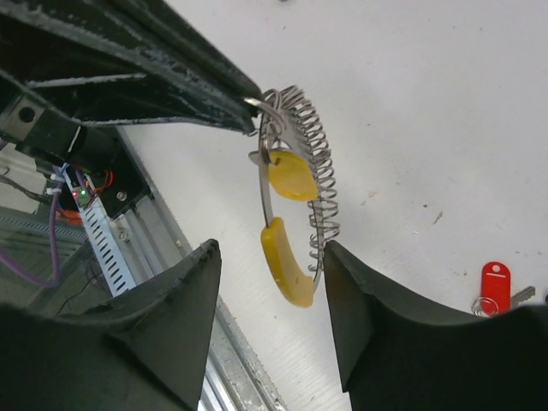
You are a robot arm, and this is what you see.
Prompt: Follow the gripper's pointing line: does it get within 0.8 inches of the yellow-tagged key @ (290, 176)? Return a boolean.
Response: false

